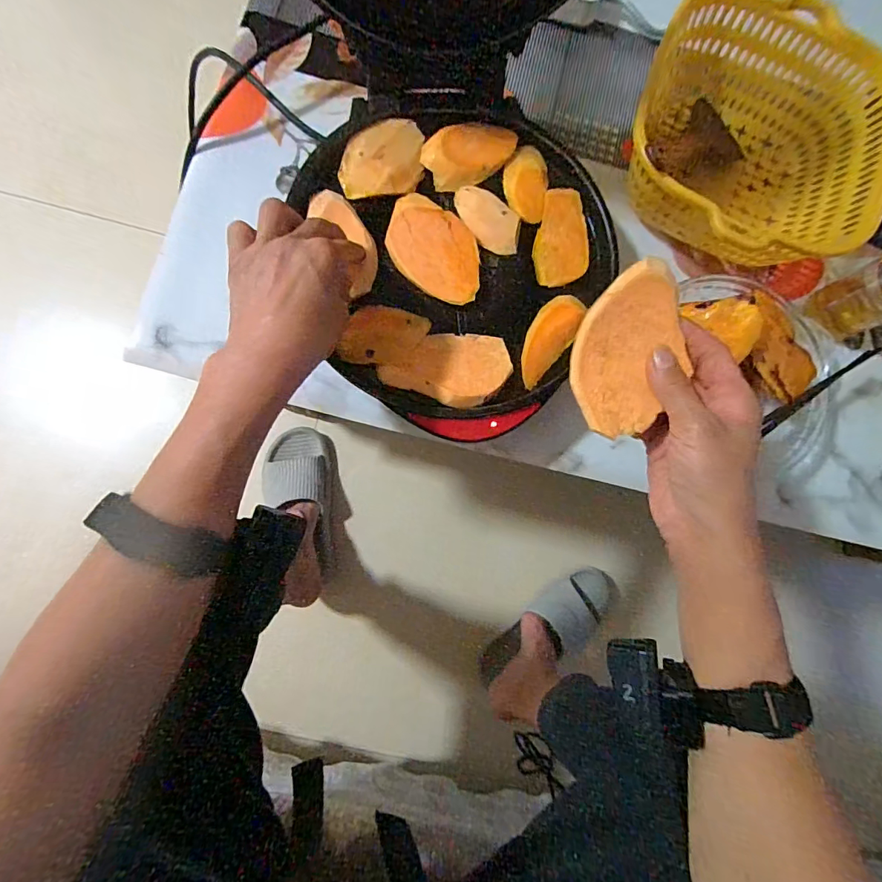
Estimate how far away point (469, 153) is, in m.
0.400
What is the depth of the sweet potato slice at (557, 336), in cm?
38.3
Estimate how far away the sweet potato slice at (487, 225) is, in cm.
39.9
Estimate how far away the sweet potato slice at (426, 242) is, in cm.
38.4
